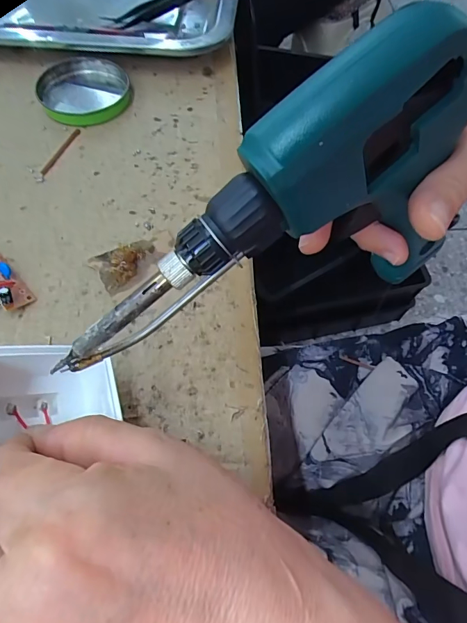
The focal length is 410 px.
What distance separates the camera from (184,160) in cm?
27.6

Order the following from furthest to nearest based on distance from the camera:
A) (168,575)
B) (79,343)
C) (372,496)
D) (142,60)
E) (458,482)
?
(372,496) > (142,60) > (458,482) > (79,343) > (168,575)

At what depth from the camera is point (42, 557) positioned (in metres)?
0.094

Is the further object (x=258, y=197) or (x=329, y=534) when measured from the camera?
(x=329, y=534)

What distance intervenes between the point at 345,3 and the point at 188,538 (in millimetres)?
1248

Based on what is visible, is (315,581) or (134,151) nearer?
(315,581)

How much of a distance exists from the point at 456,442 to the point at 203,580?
0.857 ft

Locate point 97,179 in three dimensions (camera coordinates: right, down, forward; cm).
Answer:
(-9.0, -8.7, 26.8)

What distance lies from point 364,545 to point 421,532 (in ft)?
0.181

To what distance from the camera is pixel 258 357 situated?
8.26 inches

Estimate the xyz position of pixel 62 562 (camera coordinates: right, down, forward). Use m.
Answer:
(-0.040, 0.058, 0.094)

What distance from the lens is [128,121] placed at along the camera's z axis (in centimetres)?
29.5

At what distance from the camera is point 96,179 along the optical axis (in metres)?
0.267

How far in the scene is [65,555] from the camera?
95 millimetres

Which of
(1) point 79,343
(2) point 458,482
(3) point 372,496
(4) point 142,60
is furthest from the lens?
(3) point 372,496

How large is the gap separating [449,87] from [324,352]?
11.99 inches

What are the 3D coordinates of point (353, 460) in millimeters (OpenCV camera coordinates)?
(107, 133, 362)

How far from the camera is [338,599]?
124 mm

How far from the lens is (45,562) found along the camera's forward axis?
0.093 m

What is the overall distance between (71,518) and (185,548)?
0.031m

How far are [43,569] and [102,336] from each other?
0.076 m

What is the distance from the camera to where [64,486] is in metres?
0.105

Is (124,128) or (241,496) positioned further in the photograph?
(124,128)
